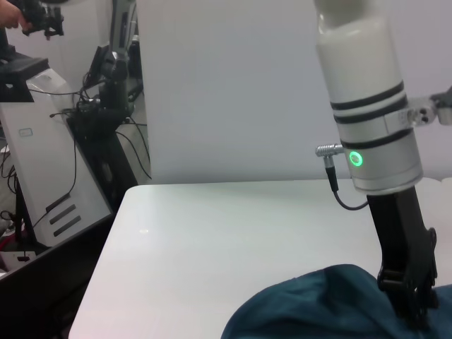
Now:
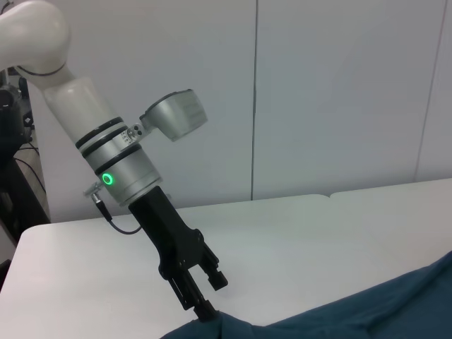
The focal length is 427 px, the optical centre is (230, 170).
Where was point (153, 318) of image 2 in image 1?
[251, 281]
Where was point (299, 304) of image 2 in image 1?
hidden
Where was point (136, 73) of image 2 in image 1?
[246, 39]
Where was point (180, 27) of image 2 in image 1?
out of view
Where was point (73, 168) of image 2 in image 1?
[177, 133]
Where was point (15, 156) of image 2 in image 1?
[117, 130]
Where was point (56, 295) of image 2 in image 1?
[159, 249]
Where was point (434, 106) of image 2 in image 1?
out of view
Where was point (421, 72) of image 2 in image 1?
out of view
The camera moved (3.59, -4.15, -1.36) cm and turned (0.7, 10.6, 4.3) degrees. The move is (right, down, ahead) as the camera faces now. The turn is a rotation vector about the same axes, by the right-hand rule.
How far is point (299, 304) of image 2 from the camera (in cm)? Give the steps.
In image 1: hidden, so can't triangulate
Estimated depth ≈ 57.1 cm
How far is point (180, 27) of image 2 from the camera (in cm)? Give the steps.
In image 1: out of view, so can't triangulate
Estimated depth ≈ 69.8 cm
